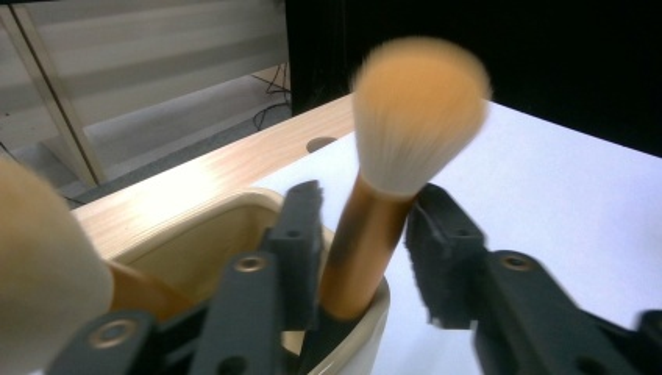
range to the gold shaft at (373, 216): 0.08 meters
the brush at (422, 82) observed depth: 0.08 meters
